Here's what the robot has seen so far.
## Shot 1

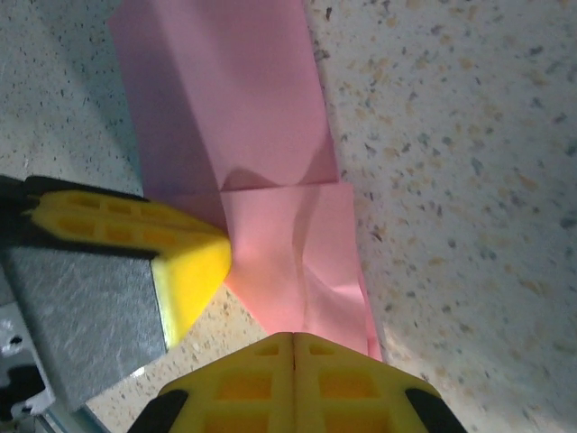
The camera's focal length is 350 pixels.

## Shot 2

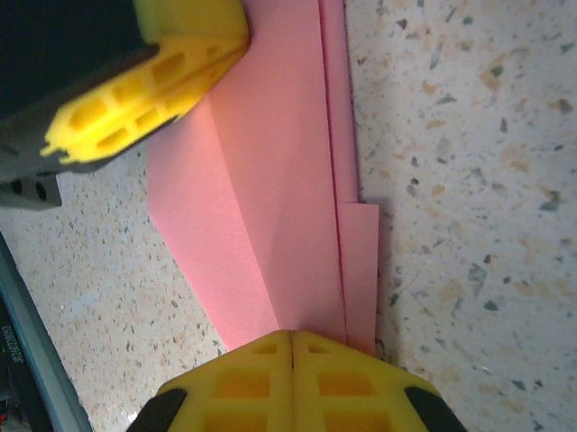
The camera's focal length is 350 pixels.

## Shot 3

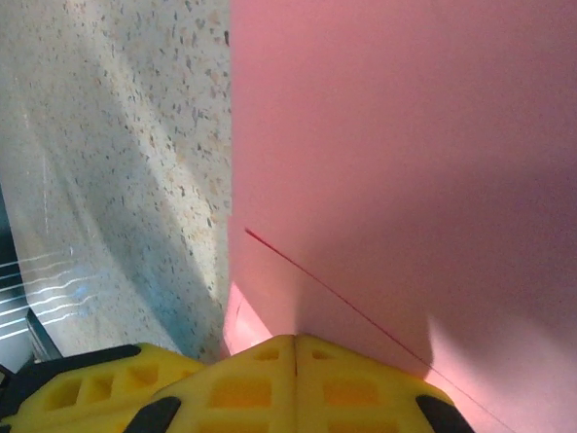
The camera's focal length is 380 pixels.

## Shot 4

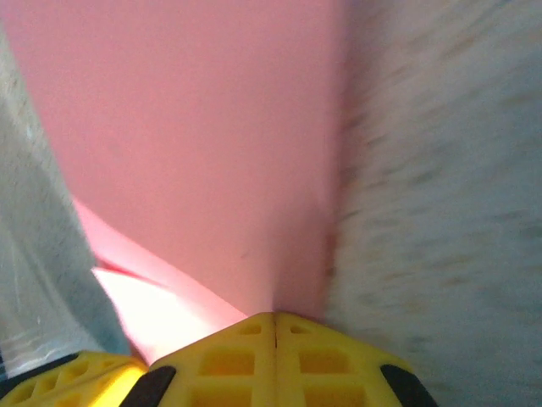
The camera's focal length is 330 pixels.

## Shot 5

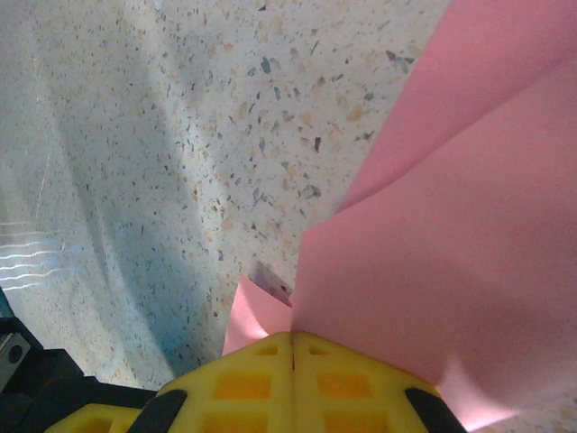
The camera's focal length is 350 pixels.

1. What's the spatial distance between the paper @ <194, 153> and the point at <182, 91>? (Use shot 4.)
1.8 cm.
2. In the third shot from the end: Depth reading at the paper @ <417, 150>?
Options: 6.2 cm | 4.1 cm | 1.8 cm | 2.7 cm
6.2 cm
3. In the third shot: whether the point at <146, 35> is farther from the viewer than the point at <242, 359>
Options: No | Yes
Yes
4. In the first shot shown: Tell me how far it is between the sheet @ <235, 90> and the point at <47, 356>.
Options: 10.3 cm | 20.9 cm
10.3 cm
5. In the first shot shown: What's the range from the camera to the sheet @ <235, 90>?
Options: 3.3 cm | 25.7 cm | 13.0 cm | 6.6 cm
13.0 cm
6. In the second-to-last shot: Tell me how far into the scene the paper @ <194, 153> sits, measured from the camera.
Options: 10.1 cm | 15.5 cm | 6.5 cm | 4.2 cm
10.1 cm
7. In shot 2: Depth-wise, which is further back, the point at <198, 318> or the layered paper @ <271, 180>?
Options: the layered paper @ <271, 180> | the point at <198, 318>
the point at <198, 318>
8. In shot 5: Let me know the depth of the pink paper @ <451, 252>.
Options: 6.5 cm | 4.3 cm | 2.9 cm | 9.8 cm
6.5 cm
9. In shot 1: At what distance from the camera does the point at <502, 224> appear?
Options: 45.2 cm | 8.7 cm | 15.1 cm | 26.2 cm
8.7 cm
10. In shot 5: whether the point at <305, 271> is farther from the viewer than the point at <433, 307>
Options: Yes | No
Yes
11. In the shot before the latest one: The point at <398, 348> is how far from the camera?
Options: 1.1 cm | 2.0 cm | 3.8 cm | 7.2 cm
7.2 cm
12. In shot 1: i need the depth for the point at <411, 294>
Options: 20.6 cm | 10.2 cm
10.2 cm
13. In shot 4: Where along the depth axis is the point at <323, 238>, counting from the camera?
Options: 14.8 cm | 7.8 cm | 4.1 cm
7.8 cm
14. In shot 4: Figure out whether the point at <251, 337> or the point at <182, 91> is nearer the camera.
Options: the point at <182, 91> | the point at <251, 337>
the point at <251, 337>
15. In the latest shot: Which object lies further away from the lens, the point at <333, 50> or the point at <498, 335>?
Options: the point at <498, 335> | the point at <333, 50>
the point at <333, 50>
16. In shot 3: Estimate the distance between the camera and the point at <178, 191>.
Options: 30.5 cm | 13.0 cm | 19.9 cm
13.0 cm
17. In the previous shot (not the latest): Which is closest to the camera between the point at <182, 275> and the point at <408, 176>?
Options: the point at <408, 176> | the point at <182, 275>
the point at <408, 176>
